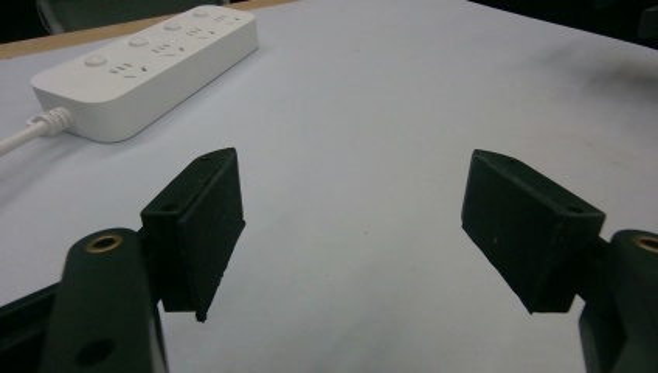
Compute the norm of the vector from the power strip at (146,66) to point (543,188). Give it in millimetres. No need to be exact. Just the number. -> 264
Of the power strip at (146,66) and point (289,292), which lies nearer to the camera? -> point (289,292)
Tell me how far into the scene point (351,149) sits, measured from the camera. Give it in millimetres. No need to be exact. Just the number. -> 247
